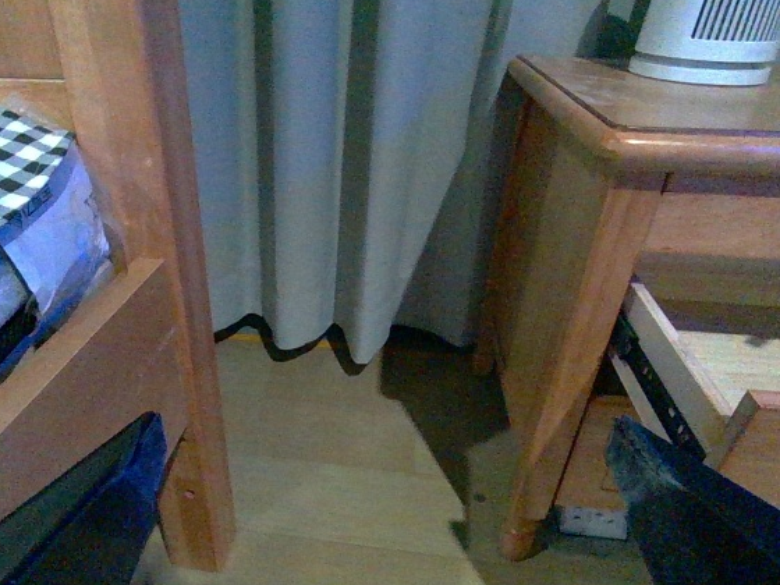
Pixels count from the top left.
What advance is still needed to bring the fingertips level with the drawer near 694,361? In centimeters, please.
That'd be 21.2 centimeters.
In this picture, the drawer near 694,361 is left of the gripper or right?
Confirmed: right.
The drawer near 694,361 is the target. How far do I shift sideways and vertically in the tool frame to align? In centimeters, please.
You'd move 22.1 centimeters to the right and 12.9 centimeters down.
